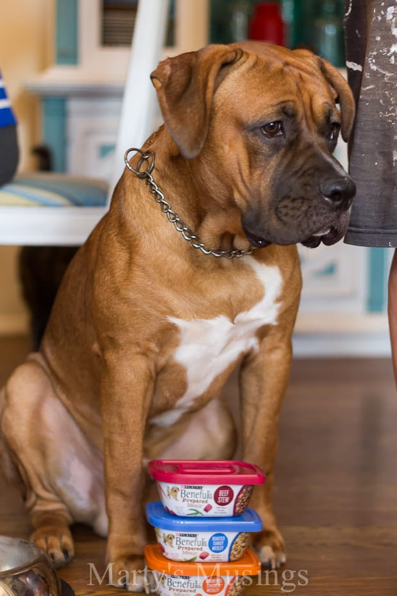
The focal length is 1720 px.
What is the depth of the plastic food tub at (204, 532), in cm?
191.0
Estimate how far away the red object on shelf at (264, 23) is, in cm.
382.5
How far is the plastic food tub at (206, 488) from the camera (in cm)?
191.5
